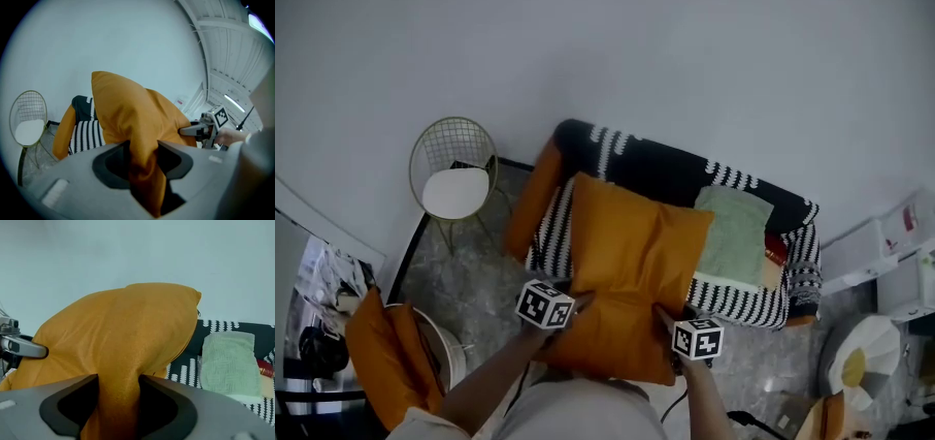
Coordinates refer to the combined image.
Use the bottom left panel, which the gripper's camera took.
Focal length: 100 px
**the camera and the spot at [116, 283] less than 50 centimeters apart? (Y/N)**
N

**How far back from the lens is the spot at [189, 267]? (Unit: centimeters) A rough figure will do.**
The camera is 75 centimeters from the spot at [189, 267].

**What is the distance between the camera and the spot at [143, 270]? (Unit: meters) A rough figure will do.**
Close to 0.90 meters.

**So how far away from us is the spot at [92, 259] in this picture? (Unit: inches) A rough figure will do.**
The camera is 38 inches from the spot at [92, 259].

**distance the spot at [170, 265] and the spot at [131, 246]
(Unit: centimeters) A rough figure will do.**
Straight line: 42 centimeters.

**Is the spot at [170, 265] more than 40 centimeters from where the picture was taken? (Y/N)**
Y

